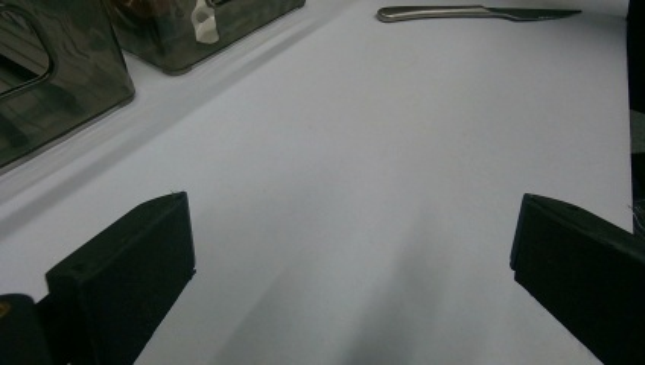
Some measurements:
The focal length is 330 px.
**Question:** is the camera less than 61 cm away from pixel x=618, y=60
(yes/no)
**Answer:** yes

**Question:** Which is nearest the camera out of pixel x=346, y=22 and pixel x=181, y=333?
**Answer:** pixel x=181, y=333

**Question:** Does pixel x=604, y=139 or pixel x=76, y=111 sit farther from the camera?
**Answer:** pixel x=604, y=139

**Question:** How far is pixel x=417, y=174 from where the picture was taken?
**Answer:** roughly 18 cm

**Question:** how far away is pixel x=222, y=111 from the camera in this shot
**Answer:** roughly 19 cm

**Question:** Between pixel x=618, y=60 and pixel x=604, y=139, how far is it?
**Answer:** roughly 13 cm

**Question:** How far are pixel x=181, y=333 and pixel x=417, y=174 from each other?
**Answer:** roughly 13 cm

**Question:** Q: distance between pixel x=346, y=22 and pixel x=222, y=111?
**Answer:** roughly 15 cm

